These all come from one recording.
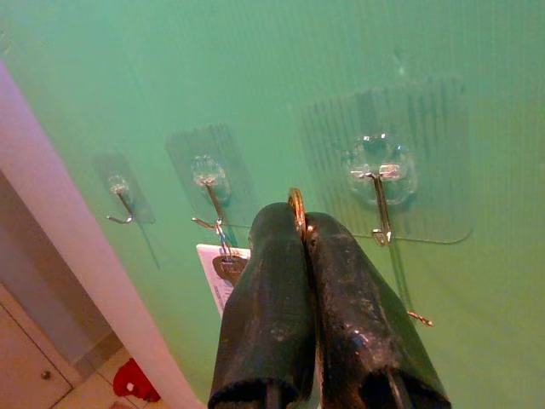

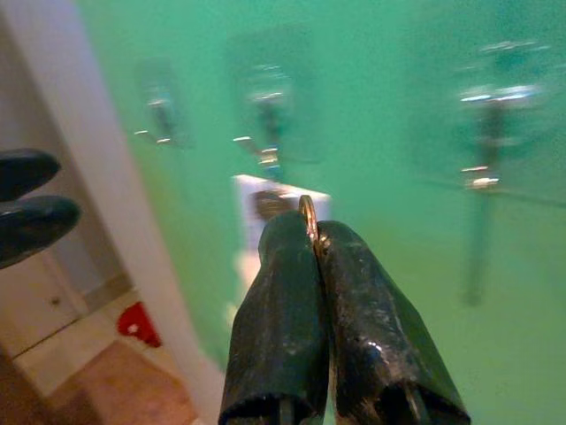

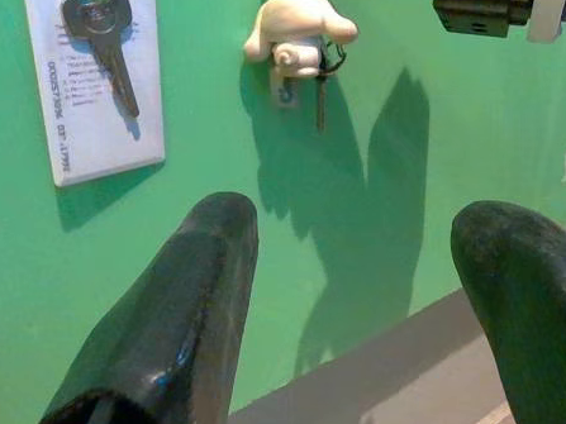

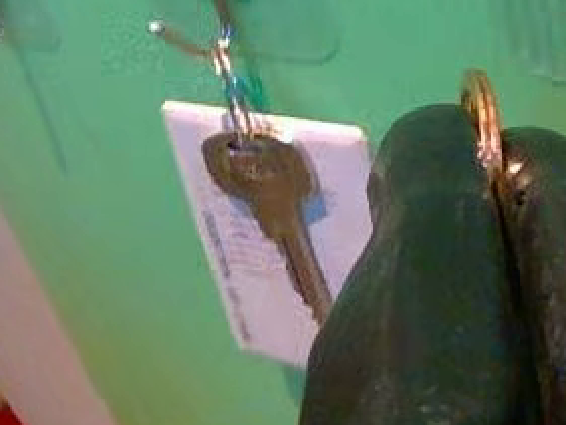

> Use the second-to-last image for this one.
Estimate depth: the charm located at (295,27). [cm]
I'd estimate 21.8 cm.
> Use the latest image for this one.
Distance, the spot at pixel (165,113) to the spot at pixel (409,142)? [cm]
approx 10.6 cm
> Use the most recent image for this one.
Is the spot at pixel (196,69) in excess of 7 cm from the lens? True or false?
True.
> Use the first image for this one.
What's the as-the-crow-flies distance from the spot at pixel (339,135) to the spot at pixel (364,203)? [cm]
2.9 cm or so.
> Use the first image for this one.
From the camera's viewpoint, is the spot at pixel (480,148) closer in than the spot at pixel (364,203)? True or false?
True.
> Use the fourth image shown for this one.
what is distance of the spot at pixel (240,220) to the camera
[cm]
19.0 cm.
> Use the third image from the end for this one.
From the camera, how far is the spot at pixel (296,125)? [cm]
Depth: 14.8 cm.
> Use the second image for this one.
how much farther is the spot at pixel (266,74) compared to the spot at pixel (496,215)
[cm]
3.9 cm behind.
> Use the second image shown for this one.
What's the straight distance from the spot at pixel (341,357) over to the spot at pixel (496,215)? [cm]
It's about 7.7 cm.
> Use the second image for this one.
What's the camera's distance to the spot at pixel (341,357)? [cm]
About 6.1 cm from the camera.
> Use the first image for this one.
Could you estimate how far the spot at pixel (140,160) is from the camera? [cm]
I'd say 20.3 cm.
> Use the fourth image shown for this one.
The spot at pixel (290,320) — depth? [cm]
20.4 cm, roughly.
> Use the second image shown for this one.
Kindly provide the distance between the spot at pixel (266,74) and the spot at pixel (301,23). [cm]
About 2.8 cm apart.
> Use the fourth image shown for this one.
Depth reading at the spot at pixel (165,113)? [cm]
It's 18.5 cm away.
